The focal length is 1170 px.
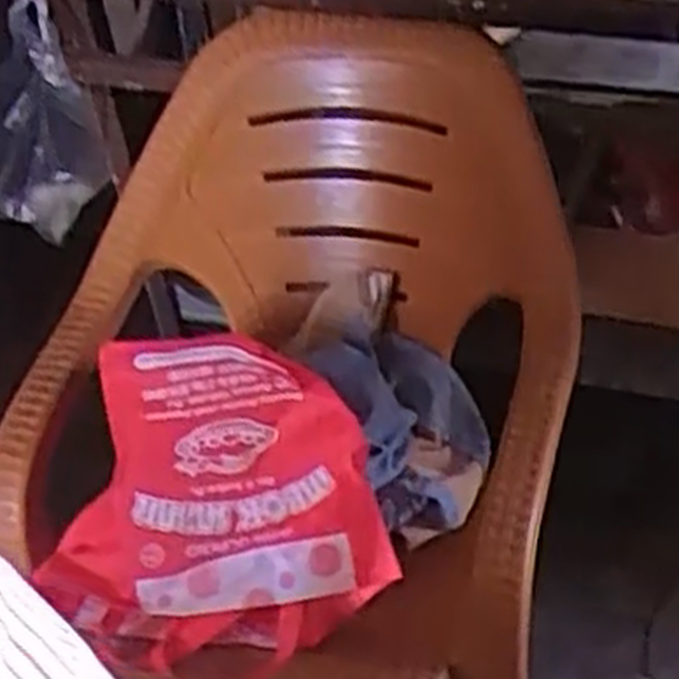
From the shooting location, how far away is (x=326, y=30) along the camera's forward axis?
1276 millimetres

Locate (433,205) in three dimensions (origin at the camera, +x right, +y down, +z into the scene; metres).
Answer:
(0.105, -0.149, 1.311)

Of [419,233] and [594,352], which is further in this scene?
[594,352]

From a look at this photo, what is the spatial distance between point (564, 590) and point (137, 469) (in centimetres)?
63.9

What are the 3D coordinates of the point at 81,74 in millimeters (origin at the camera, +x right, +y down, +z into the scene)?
(-311, -319, 1452)

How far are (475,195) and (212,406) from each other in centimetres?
39.0

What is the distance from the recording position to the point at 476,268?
1310mm

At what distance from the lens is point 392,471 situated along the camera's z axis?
4.069 ft

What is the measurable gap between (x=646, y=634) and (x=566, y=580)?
12.2cm

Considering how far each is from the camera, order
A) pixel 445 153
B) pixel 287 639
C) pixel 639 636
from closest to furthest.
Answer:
pixel 287 639 < pixel 445 153 < pixel 639 636

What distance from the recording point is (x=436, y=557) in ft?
3.911

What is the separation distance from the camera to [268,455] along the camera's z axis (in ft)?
3.628

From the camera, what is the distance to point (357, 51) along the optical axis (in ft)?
4.172

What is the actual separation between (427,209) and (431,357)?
0.167 metres

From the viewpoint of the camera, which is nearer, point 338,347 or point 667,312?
point 338,347

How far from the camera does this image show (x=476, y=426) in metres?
1.283

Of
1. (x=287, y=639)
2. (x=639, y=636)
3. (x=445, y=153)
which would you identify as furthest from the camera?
(x=639, y=636)

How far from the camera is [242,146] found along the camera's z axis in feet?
4.453

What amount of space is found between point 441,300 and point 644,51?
125.6cm

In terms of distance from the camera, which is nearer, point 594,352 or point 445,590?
point 445,590

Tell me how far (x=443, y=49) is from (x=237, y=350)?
1.275 ft

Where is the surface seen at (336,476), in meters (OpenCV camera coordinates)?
(-0.002, 0.131, 1.109)

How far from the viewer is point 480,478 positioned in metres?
1.268
